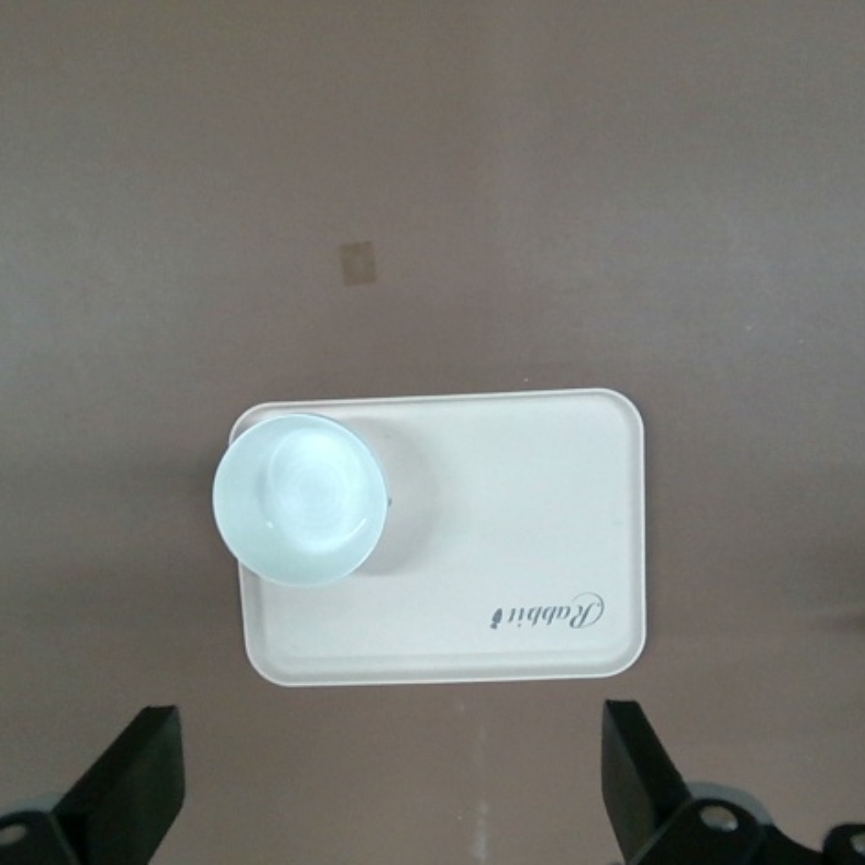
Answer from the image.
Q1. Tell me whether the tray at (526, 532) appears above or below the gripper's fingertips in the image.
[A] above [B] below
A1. [A]

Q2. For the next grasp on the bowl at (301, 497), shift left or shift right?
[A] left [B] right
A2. [A]

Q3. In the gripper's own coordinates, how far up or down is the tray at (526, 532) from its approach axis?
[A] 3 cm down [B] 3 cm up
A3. [A]

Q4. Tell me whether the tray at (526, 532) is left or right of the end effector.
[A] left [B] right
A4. [B]

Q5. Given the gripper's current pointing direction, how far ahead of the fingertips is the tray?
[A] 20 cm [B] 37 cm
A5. [B]

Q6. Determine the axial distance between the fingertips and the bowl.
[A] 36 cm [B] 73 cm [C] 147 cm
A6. [A]

